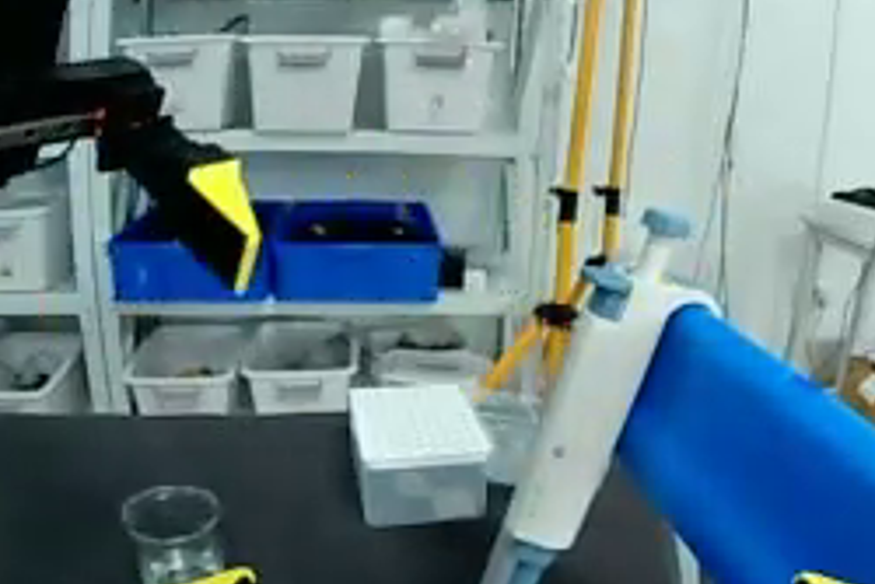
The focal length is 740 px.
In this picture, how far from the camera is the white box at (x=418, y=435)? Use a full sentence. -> From the viewpoint of this photo, the white box at (x=418, y=435) is 59.4 cm away.
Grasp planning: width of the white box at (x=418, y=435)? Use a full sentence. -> The white box at (x=418, y=435) is roughly 10.2 cm across.
